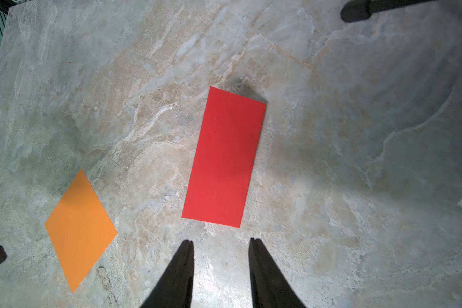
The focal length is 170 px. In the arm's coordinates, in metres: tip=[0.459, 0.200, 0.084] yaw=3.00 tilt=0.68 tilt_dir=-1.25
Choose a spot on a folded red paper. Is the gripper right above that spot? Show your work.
Folded red paper: pixel (224, 156)
Going straight down, the gripper lands at: (247, 219)
Error right in the picture ≈ -0.018 m
Error up in the picture ≈ 0.056 m
Picture right, in the arm's axes = (cos(yaw), sin(yaw)) = (cos(3.00), sin(3.00)) = (-0.990, 0.141)
Picture up, in the arm's axes = (-sin(yaw), cos(yaw)) = (-0.141, -0.990)
Move = error right × picture right + error up × picture up = -0.018 × (-0.990, 0.141) + 0.056 × (-0.141, -0.990) = (0.010, -0.058) m
Goal = tip + move = (0.459, 0.200) + (0.010, -0.058) = (0.469, 0.142) m
Length of the move = √(0.010² + (-0.058)²) = 0.059 m
Lined up (within 0.02 m)? 0.059 ≥ 0.02, so no
